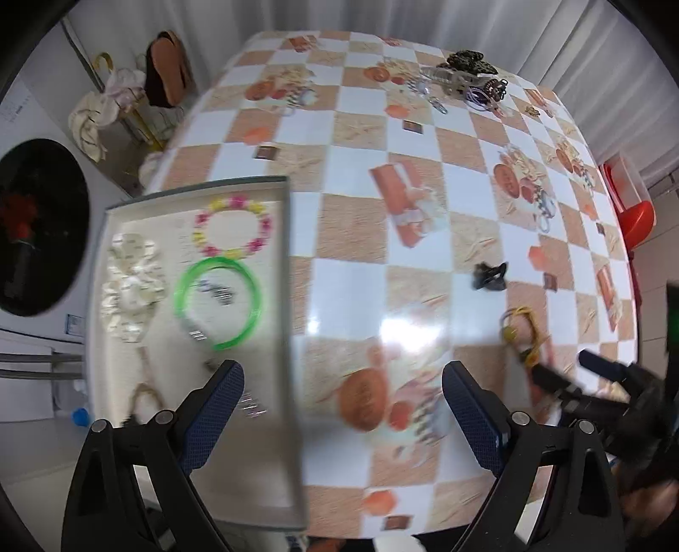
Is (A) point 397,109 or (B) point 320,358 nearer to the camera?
(B) point 320,358

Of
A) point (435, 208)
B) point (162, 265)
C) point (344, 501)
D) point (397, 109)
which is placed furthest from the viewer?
point (397, 109)

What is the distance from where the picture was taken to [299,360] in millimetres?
204

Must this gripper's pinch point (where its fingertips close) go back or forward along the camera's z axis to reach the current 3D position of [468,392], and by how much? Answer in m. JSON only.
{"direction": "back", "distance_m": 0.048}

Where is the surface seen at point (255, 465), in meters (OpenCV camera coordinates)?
(-0.074, 0.148, 0.176)

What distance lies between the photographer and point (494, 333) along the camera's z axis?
21.8 cm

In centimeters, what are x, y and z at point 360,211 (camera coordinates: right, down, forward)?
(1.7, -7.3, 23.7)

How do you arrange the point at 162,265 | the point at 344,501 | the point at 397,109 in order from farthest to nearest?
the point at 397,109, the point at 162,265, the point at 344,501

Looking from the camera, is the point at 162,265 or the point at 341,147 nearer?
the point at 162,265

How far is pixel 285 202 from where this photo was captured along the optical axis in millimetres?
219

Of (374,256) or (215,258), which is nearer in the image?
(215,258)

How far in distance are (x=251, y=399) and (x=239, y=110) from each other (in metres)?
0.33

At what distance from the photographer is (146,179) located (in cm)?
61.9

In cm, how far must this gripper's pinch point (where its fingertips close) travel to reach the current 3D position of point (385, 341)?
9.0

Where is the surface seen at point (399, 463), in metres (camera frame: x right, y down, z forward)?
(0.050, 0.150, 0.188)

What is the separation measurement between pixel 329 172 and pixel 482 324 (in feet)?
0.69

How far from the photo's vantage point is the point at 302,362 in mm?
204

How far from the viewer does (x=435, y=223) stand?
0.787 ft

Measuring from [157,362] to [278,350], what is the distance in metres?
0.12

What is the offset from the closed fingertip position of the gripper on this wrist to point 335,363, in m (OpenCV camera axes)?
(-0.006, 0.025, 0.075)

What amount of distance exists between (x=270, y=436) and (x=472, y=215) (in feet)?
0.94

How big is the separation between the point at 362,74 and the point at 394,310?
0.35m

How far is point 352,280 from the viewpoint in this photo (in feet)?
0.73

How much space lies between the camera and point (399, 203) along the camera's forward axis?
0.795ft

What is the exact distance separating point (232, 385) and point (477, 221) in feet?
0.86

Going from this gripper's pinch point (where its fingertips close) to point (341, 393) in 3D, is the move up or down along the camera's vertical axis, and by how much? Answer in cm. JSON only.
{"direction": "down", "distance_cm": 4.9}

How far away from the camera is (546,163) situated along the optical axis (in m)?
0.28
